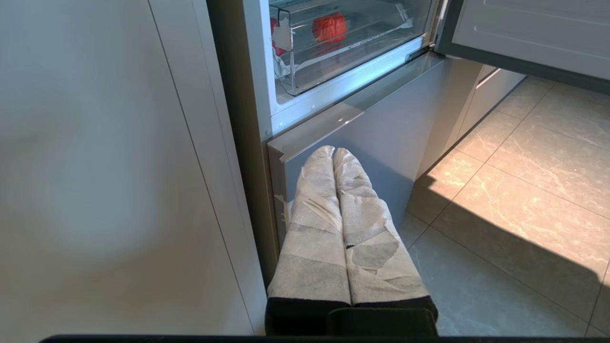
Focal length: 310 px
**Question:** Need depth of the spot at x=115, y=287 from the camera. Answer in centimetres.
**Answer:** 46.9

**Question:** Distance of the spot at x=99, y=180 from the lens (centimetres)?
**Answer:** 37.3

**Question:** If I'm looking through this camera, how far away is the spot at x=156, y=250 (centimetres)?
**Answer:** 49.5

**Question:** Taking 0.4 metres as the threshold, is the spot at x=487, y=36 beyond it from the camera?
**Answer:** yep

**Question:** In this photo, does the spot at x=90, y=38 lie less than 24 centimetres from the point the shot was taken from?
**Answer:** nope

